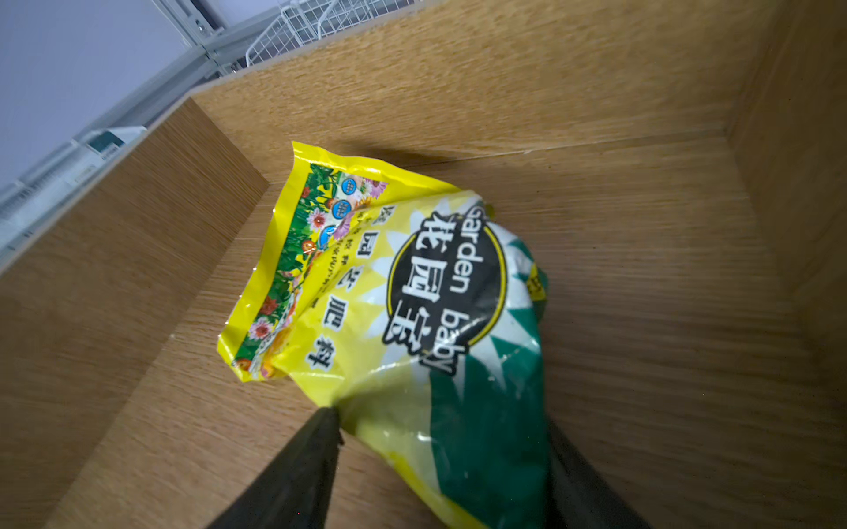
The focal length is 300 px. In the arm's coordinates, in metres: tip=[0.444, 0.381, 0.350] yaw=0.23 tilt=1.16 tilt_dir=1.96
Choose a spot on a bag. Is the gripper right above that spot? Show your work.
Bag: at (389, 307)
Going straight down, the gripper lands at: (445, 439)
Offset right in the image ≈ 0.000 m
Offset up in the image ≈ 0.023 m
Image right, in the arm's axes = (cos(yaw), sin(yaw)) = (cos(0.23), sin(0.23)) = (0.974, 0.228)
Image up, in the arm's axes = (-sin(yaw), cos(yaw)) = (-0.228, 0.974)
Move = offset right * image right + offset up * image up = 0.000 * (0.974, 0.228) + 0.023 * (-0.228, 0.974) = (-0.005, 0.022) m
Target = tip + move = (0.444, 0.381) + (-0.005, 0.022) = (0.439, 0.403) m
Length of the move = sqrt((-0.005)^2 + 0.022^2) = 0.023 m
Lined up (within 0.02 m)? 0.023 >= 0.02, so no
